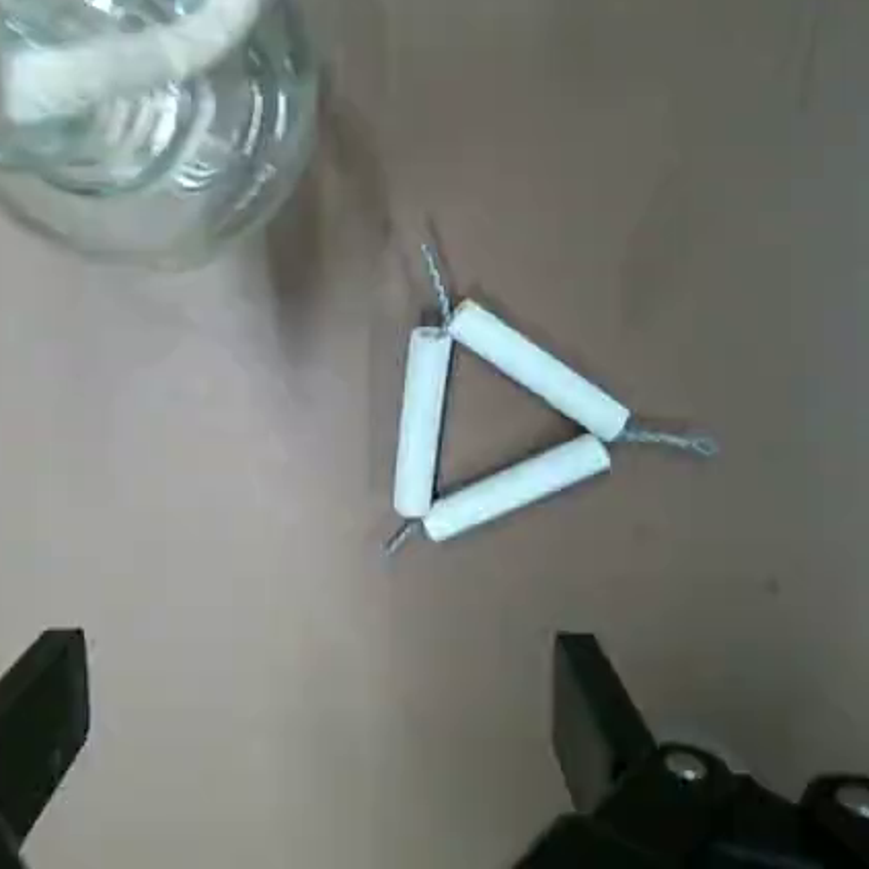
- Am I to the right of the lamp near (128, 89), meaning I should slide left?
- Yes
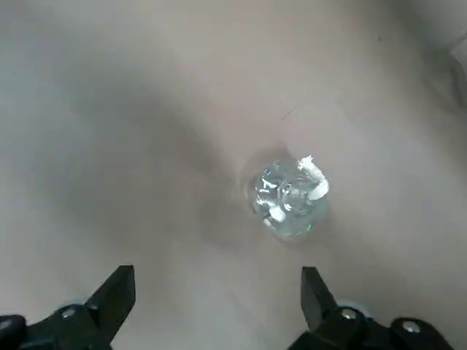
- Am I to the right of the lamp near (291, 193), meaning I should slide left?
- No
